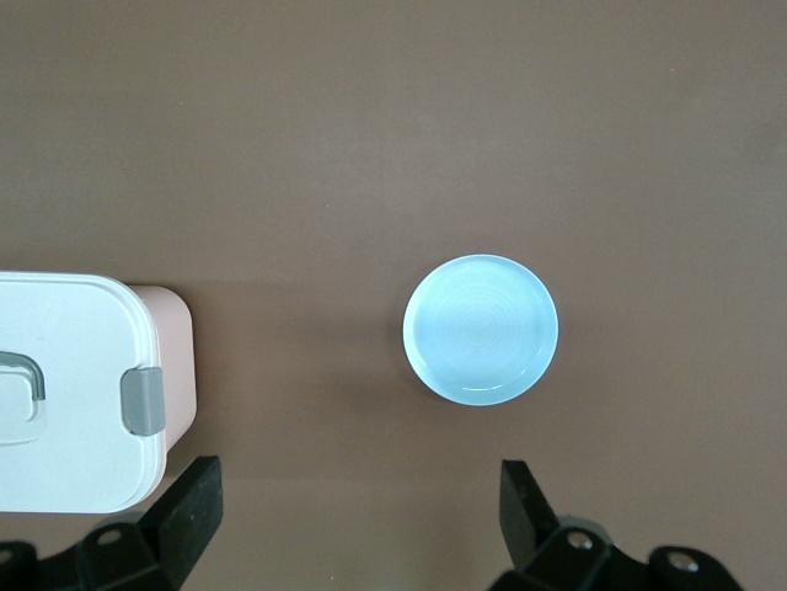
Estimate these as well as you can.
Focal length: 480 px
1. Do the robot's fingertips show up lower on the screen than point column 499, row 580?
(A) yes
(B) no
B
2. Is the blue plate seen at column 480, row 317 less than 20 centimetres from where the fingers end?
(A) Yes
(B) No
B
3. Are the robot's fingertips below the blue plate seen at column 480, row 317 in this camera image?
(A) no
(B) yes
B
